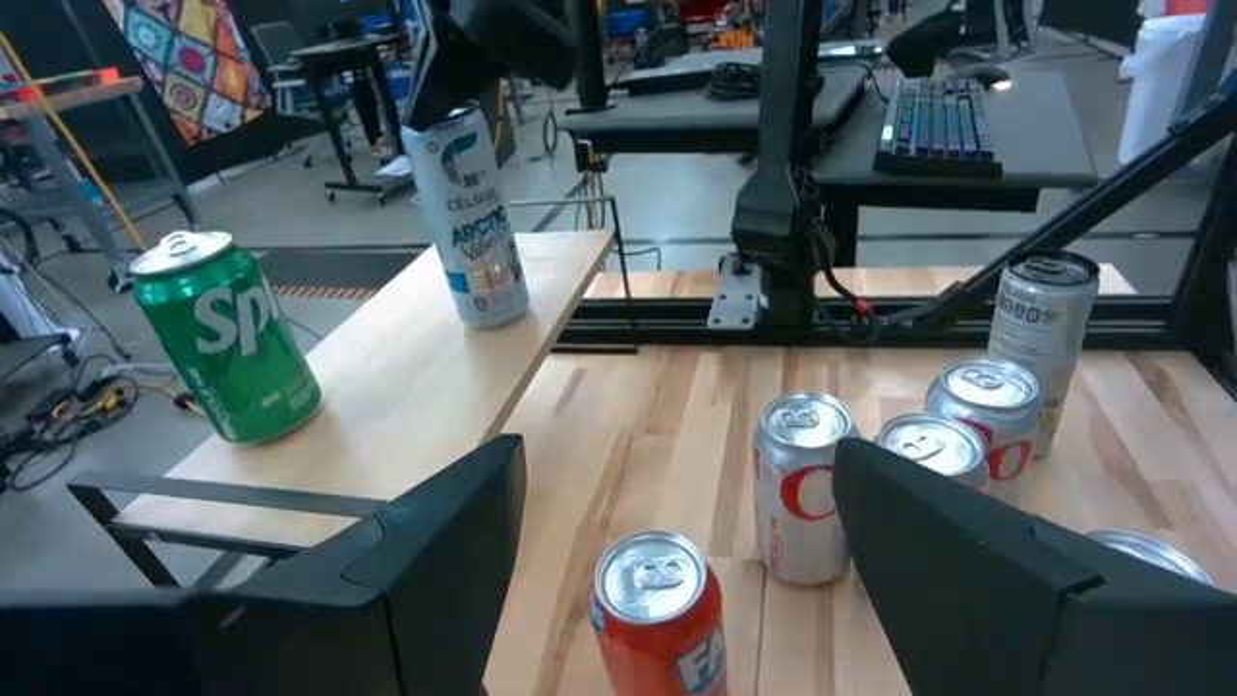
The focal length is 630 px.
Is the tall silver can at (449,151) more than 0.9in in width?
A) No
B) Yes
B
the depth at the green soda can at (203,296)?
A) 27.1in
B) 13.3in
B
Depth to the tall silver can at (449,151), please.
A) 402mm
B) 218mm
A
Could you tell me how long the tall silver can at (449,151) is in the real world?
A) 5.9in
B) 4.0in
A
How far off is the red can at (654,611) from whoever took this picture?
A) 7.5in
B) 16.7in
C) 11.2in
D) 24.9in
C
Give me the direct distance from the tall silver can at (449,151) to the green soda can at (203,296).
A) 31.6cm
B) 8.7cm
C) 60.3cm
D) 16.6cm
D
